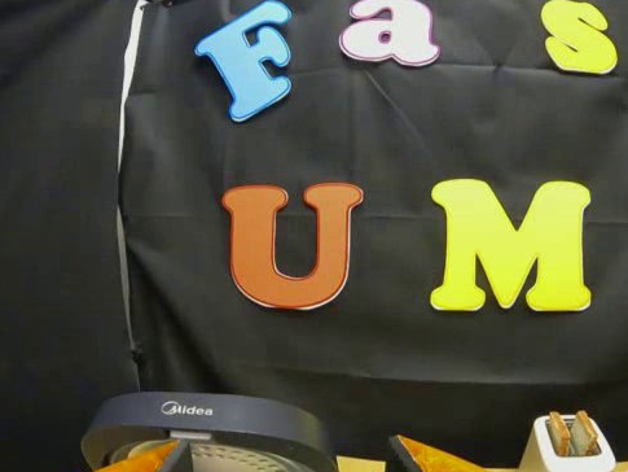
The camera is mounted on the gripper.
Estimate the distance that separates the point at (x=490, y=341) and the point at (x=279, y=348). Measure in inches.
17.6
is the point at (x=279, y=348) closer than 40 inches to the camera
yes
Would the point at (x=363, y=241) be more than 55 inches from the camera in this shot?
no
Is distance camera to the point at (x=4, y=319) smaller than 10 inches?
no
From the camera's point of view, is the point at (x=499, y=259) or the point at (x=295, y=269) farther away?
point at (x=295, y=269)
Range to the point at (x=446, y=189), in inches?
31.1
